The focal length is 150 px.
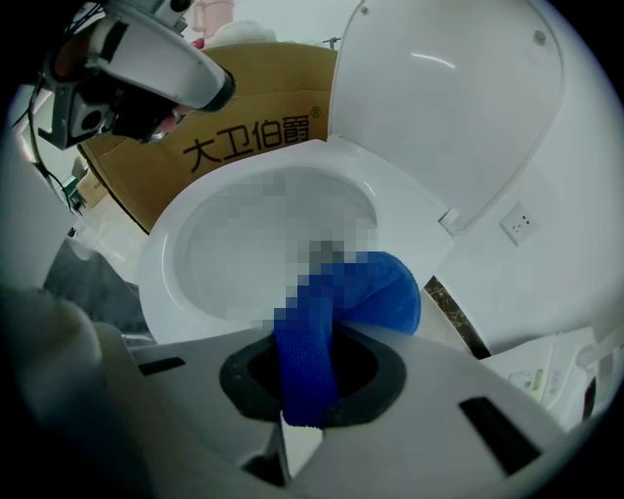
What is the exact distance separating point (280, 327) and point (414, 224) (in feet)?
0.671

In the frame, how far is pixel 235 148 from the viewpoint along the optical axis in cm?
31.6

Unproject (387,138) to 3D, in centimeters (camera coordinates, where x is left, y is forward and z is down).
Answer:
(-13.2, 21.6, -19.5)

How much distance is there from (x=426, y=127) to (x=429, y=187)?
9.6 centimetres

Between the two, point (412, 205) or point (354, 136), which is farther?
point (354, 136)

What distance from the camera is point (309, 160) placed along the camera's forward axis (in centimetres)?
26.8

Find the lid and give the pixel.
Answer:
[458,106]

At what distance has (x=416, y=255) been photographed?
160mm

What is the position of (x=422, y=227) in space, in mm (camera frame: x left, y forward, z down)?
(-150, 177, -26)

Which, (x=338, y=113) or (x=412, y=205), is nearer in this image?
(x=412, y=205)

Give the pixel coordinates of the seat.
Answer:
[161,262]

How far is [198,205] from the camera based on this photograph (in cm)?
20.3

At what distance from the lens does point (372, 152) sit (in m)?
0.257

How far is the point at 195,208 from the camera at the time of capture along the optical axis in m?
0.200

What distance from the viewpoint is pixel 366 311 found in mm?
105

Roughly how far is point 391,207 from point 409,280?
12.4 cm

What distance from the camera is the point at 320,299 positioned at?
94mm

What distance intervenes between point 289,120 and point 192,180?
0.310 m

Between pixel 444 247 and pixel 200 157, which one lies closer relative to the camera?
pixel 444 247
